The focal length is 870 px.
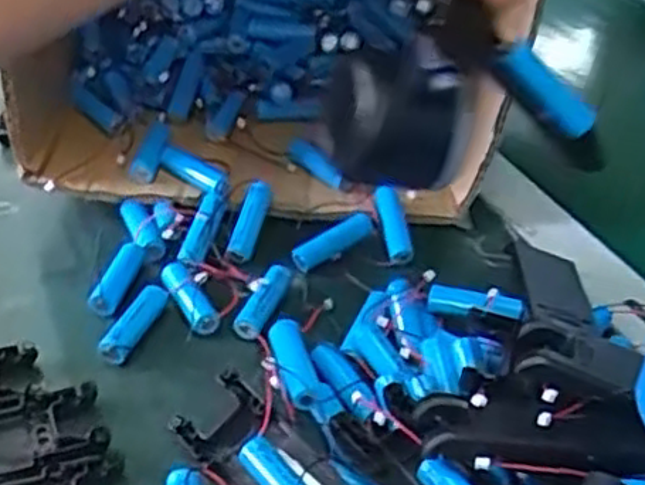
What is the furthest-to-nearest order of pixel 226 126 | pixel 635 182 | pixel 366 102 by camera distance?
pixel 635 182, pixel 226 126, pixel 366 102

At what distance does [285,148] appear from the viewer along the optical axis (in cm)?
56.0

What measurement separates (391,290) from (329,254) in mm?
52

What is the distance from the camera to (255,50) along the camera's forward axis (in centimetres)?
64.2

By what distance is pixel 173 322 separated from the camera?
0.458 metres

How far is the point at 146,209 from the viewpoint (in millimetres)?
525

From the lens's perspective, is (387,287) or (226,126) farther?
(226,126)

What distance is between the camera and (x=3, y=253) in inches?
20.00

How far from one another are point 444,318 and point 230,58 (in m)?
0.296

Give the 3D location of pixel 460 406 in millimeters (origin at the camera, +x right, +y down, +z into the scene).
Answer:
(57, 68, 350)

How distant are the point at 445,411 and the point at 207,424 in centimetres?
10.8

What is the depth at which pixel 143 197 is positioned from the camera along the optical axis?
52.6cm

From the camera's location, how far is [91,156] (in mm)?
547

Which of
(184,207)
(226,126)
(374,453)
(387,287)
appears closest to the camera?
(374,453)

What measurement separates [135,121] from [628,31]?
582 millimetres

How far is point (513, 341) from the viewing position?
37.6 cm

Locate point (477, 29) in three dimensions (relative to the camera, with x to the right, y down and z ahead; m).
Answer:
(0.064, -0.087, 0.362)

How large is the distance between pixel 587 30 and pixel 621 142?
0.544ft

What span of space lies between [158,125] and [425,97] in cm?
25.4

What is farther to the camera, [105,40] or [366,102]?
[105,40]

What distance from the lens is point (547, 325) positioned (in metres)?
0.373

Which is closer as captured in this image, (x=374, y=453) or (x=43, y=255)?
(x=374, y=453)

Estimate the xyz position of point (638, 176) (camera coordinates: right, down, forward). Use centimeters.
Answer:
(39.5, -8.1, 107.4)
